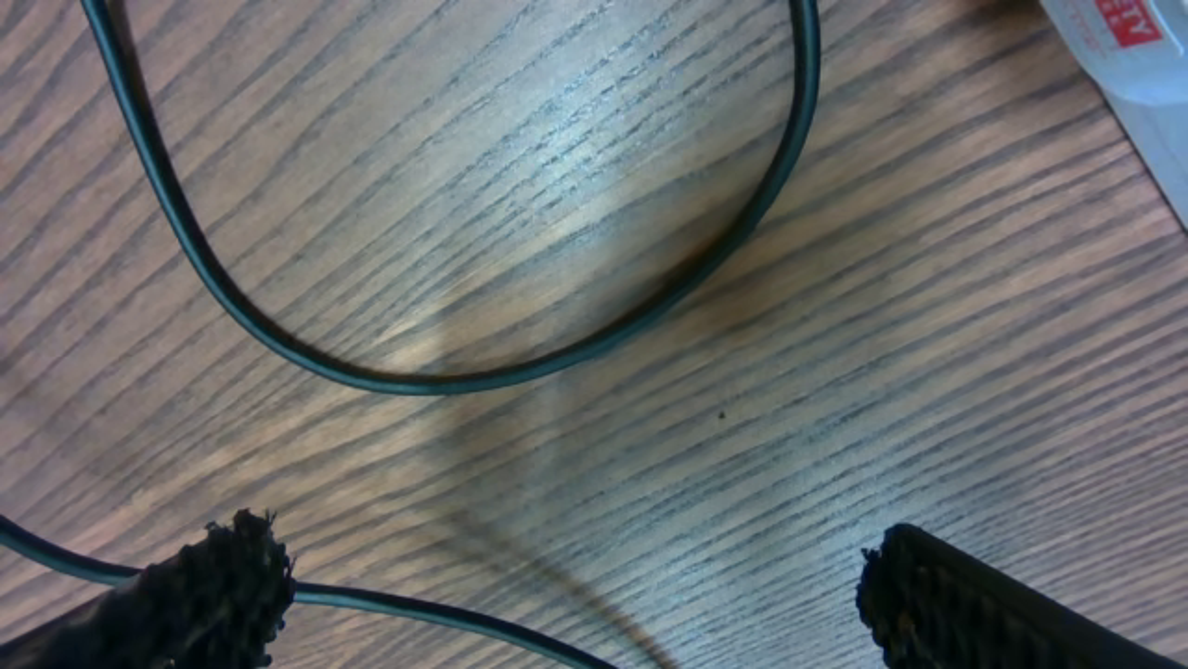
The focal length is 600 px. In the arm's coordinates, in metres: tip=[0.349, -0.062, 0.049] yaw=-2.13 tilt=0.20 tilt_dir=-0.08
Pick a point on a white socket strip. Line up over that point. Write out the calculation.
White socket strip: at (1123, 47)
Spot straight below the gripper: (610, 414)
Error right in the image ≈ 0.076 m
Error up in the image ≈ 0.077 m
Image right, in the arm's axes = (cos(yaw), sin(yaw)) = (cos(-2.13), sin(-2.13)) = (-0.531, -0.848)
Image up, in the arm's axes = (-sin(yaw), cos(yaw)) = (0.848, -0.531)
Move = error right · image right + error up · image up = 0.076 · (-0.531, -0.848) + 0.077 · (0.848, -0.531) = (0.025, -0.105) m
Target = tip + move = (0.349, -0.062) + (0.025, -0.105) = (0.374, -0.167) m
Distance to move = √(0.025² + (-0.105)²) = 0.108 m
Already lined up (within 0.02 m)? 0.108 ≥ 0.02, so no
